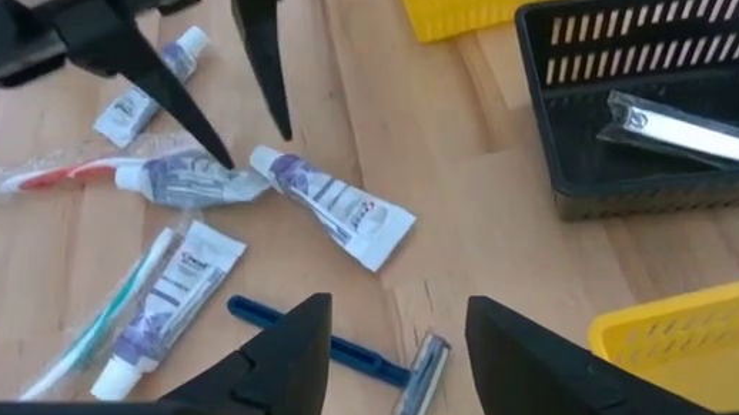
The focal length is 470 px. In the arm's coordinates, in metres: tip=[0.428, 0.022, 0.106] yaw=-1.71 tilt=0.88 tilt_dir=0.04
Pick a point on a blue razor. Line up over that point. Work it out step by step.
Blue razor: pixel (340, 355)
Going straight down, the gripper lands at: (442, 396)
Offset right in the image ≈ -0.046 m
Offset up in the image ≈ 0.019 m
Image right, in the arm's axes = (cos(yaw), sin(yaw)) = (cos(-1.71), sin(-1.71)) = (-0.139, -0.990)
Image up, in the arm's axes = (-sin(yaw), cos(yaw)) = (0.990, -0.139)
Move = offset right × image right + offset up × image up = -0.046 × (-0.139, -0.990) + 0.019 × (0.990, -0.139) = (0.025, 0.043) m
Goal = tip + move = (0.428, 0.022) + (0.025, 0.043) = (0.453, 0.065) m
Length of the move = √(0.025² + 0.043²) = 0.050 m
Lined up already (within 0.02 m)? 0.050 ≥ 0.02, so no
